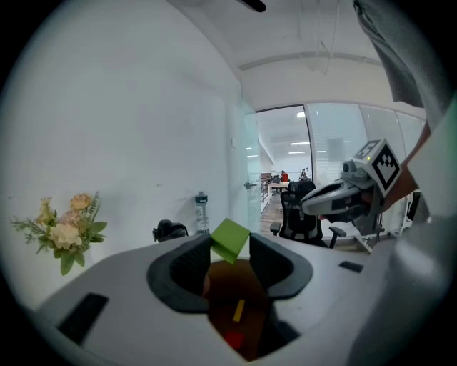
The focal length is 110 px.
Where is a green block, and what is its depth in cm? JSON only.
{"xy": [230, 240], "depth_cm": 9.6}
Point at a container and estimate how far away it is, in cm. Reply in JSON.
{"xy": [223, 278], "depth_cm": 17.7}
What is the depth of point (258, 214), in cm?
157.6
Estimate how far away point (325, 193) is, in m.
0.154
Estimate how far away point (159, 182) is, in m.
0.411
